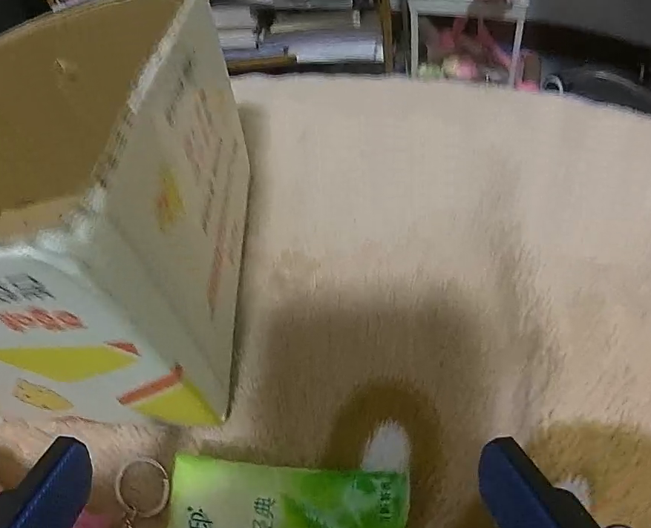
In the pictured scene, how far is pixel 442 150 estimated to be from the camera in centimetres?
23.2

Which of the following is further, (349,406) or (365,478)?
(349,406)

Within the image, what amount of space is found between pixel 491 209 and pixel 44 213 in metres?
0.244

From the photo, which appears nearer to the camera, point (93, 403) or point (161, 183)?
point (161, 183)

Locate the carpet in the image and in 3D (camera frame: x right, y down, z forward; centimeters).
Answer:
(585, 261), at (11.6, -0.4, 18.1)

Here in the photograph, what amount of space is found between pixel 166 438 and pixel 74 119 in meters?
0.161

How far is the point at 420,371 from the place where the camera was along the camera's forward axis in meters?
0.163

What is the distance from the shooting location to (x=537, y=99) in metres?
0.261

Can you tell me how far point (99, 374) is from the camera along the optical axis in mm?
116

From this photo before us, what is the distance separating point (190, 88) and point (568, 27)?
1220mm

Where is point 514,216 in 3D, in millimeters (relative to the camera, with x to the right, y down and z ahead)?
(87, -23, 199)

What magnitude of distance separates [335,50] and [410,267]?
81.1 centimetres

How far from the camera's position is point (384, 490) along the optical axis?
0.123 m

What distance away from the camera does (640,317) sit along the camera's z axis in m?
0.162

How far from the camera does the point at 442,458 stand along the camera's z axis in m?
0.144

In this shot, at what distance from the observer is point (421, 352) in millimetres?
167

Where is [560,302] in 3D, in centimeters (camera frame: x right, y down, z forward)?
(9.6, 1.3, 17.0)

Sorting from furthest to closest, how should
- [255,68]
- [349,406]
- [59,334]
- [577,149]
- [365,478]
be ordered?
[255,68] > [577,149] > [349,406] > [365,478] > [59,334]
